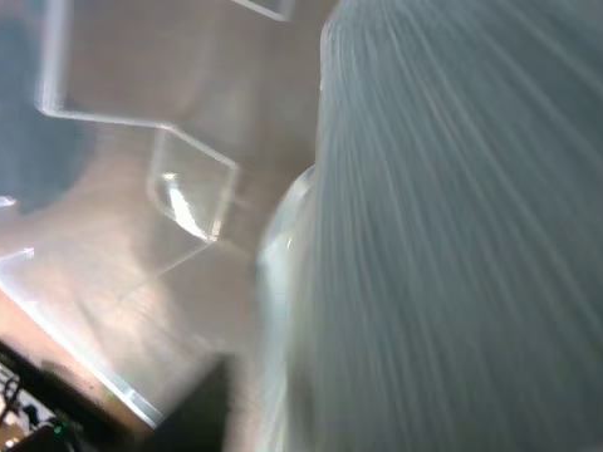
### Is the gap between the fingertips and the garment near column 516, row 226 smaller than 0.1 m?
No.

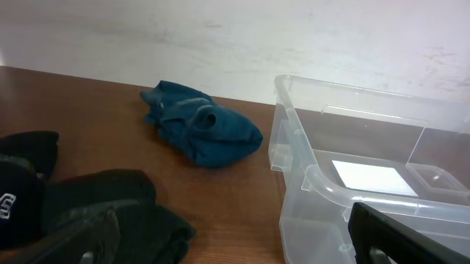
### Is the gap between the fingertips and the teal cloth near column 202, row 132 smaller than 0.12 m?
No.

